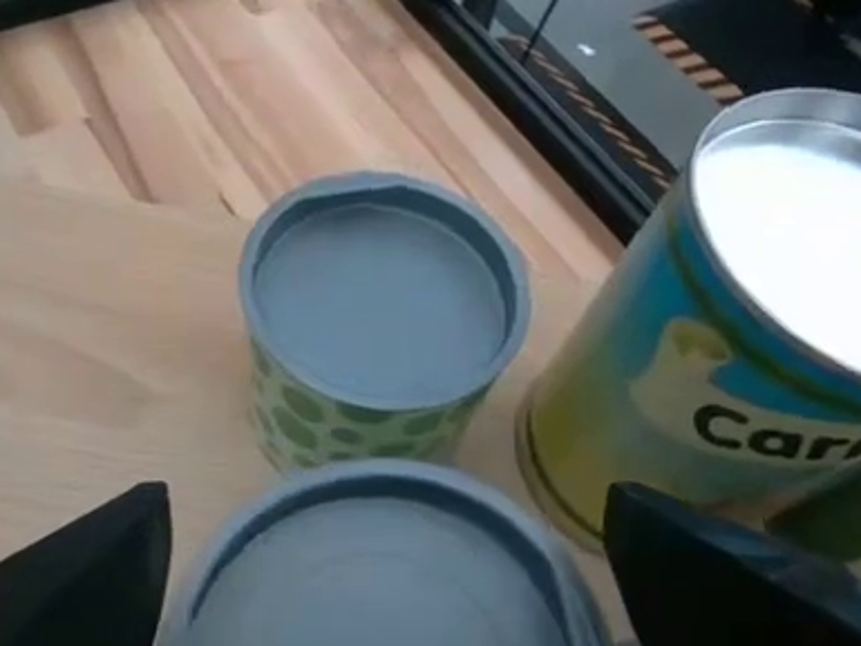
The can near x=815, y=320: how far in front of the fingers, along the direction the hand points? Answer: 0.7 in
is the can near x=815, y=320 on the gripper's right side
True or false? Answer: True
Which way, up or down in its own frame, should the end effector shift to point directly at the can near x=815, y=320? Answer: Up
